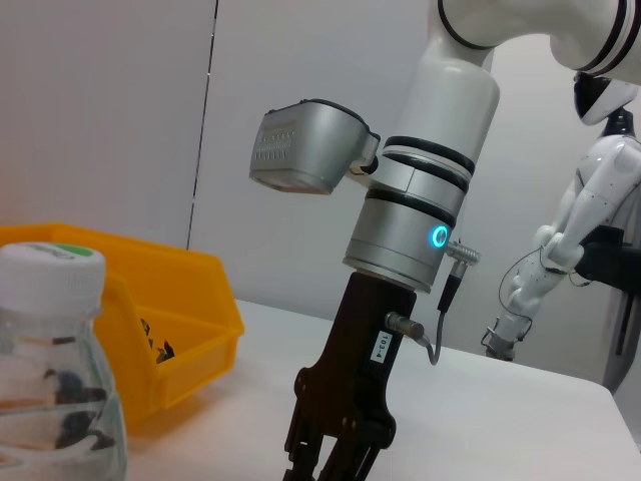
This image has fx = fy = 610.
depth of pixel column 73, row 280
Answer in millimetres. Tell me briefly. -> From where the picture was taken, pixel column 73, row 280 is about 188 mm away.
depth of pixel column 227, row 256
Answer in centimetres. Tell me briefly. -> In this image, the depth of pixel column 227, row 256 is roughly 94.4 cm.
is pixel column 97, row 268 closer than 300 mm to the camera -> Yes
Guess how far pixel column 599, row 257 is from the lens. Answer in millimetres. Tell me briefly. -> From the viewpoint of this photo, pixel column 599, row 257 is 1929 mm away.
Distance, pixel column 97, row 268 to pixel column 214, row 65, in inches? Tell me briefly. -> Measured point to point, pixel column 97, row 268 and pixel column 214, row 65 are 30.1 in apart.
